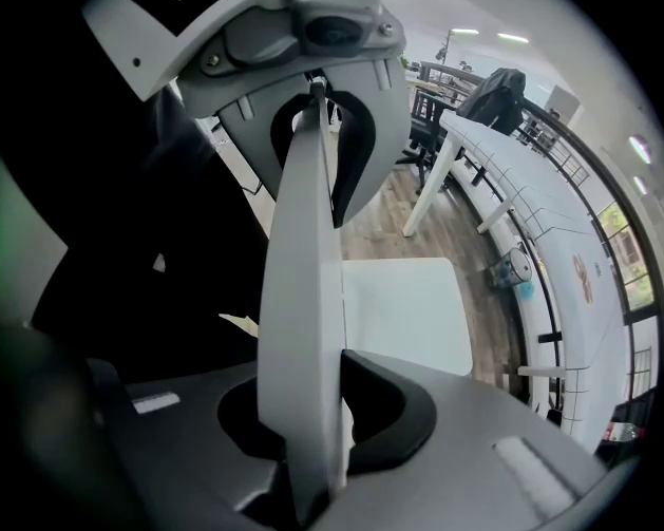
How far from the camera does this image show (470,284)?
33.55 inches

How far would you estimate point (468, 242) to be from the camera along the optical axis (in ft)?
3.196

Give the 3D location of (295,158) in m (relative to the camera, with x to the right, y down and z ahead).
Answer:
(-0.023, -0.067, 0.089)

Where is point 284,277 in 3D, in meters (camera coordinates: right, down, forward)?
(-0.017, 0.004, 0.055)

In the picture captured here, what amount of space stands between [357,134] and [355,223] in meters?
1.033

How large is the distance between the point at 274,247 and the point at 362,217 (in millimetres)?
1104

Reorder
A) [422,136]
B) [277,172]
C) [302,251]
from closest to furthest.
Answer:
[302,251]
[277,172]
[422,136]

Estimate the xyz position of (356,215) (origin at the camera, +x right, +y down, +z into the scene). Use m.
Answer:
(0.172, -0.352, 1.097)

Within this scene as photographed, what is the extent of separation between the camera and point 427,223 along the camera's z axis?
1.049 metres

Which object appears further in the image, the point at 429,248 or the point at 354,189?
the point at 429,248

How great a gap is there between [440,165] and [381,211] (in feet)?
1.913

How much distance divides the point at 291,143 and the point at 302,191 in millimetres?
55

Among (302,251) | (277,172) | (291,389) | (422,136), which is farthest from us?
(422,136)

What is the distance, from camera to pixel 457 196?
3.807ft

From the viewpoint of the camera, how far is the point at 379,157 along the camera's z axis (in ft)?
0.248

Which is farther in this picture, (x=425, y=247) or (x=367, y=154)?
(x=425, y=247)

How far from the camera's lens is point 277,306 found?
0.051 m

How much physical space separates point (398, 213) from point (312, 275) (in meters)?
1.210

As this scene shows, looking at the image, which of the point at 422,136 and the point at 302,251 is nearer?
the point at 302,251

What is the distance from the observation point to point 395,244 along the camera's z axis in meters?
0.991

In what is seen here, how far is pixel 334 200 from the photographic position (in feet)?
0.349

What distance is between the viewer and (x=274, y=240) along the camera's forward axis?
0.061 m

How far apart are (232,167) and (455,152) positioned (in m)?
2.045
